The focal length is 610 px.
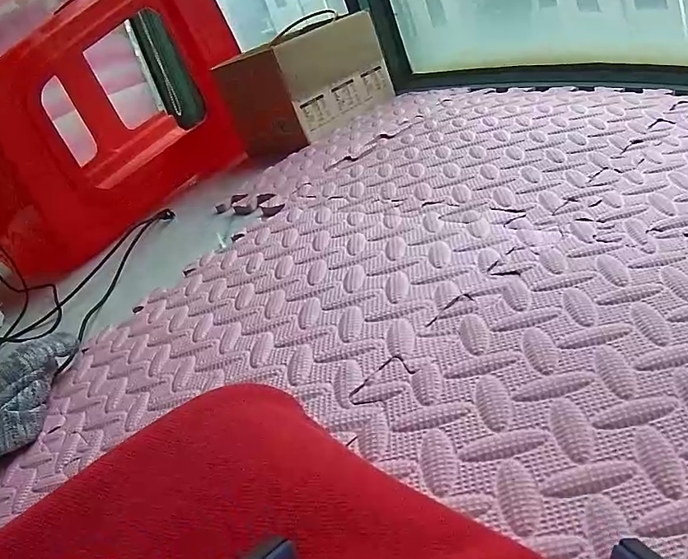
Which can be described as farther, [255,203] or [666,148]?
[255,203]

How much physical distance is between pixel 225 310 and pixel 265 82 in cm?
41.8

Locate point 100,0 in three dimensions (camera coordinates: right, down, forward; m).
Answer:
(-0.324, -0.372, 0.696)

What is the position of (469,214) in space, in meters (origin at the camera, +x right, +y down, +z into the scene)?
(0.085, -0.046, 0.418)

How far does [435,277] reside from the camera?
0.354 metres

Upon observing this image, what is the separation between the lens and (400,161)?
0.562 meters

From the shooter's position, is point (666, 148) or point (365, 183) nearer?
point (666, 148)

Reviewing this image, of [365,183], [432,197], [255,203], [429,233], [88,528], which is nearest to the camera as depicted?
[88,528]

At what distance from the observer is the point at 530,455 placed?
21.4 cm

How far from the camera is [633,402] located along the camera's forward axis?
0.217m

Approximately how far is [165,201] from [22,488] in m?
0.546

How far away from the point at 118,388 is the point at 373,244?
19.9 cm

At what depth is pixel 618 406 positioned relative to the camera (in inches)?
8.61

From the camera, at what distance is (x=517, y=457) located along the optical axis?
0.217 m

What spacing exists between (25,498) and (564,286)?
330 mm

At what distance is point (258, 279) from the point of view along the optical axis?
44.8 cm

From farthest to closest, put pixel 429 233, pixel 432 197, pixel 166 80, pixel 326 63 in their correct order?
pixel 166 80
pixel 326 63
pixel 432 197
pixel 429 233

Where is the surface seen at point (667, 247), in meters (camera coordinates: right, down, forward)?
(0.174, -0.023, 0.303)

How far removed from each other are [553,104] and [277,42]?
1.469 feet

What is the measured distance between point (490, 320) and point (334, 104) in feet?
1.782

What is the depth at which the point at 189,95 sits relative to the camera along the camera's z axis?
128.7 centimetres

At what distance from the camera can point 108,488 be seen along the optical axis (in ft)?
0.545

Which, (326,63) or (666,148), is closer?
(666,148)
